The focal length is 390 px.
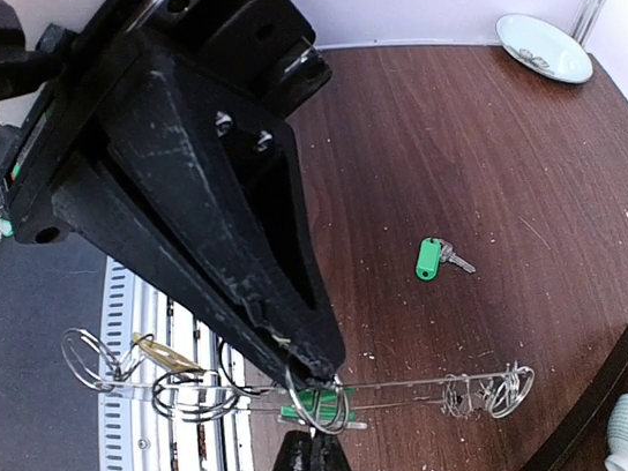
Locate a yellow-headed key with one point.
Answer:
(167, 357)

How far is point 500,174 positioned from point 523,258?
0.379ft

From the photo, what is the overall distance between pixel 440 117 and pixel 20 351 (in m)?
0.621

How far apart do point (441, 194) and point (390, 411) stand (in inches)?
9.90

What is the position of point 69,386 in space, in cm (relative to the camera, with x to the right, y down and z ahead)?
(-26.4, 16.4, 34.7)

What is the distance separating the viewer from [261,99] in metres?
0.114

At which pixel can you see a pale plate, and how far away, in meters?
(545, 47), 0.583 meters

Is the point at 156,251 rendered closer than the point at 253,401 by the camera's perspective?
Yes

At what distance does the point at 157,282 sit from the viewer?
0.276 feet

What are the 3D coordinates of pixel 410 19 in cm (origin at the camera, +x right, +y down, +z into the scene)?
(17.4, -38.7, 61.7)

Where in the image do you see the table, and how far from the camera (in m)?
(450, 149), 0.479 m

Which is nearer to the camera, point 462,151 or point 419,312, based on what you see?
point 419,312

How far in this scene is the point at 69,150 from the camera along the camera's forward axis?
0.078 m

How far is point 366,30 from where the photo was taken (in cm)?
63.1

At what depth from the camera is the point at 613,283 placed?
384 mm

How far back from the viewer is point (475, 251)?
0.412 meters

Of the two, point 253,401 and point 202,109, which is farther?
point 253,401

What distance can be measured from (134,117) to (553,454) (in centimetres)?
37.1

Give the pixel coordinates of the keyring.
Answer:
(393,394)

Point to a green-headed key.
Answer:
[329, 404]

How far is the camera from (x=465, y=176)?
459mm

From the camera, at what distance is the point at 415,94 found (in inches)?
20.77
